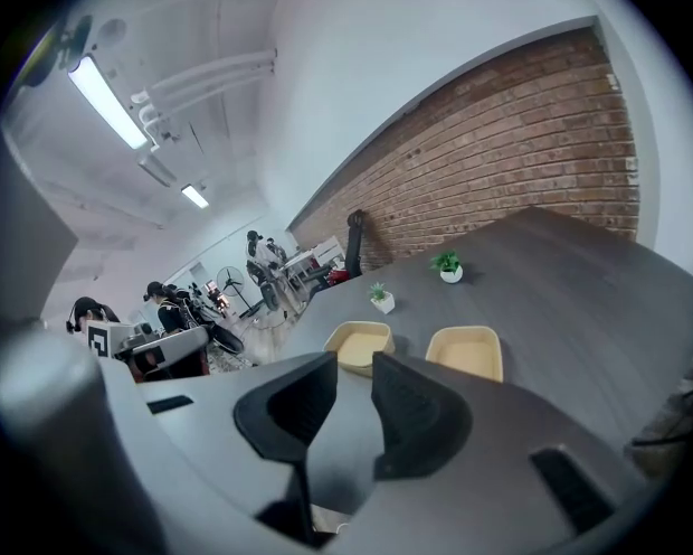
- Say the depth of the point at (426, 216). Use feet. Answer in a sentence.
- In camera coordinates, the point at (426, 216) has a depth of 3.5 feet.
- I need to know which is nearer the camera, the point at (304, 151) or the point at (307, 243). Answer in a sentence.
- Looking at the point at (304, 151) and the point at (307, 243), what sits nearer the lens is the point at (304, 151).
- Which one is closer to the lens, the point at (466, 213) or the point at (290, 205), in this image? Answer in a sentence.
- Between the point at (290, 205) and the point at (466, 213), the nearer to the camera turns out to be the point at (466, 213).
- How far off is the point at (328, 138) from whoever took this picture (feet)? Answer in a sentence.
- Measured from the camera, the point at (328, 138) is 3.7 feet away.
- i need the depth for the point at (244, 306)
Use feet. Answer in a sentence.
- The point at (244, 306) has a depth from the camera of 13.8 feet.
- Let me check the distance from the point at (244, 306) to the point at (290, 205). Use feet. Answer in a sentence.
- distance from the point at (244, 306) to the point at (290, 205) is roughly 10.0 feet
